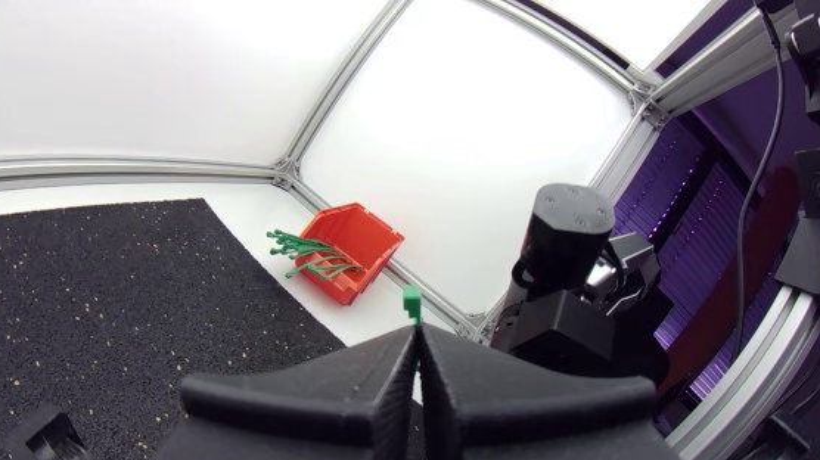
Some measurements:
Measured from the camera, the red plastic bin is 75.6 centimetres away.
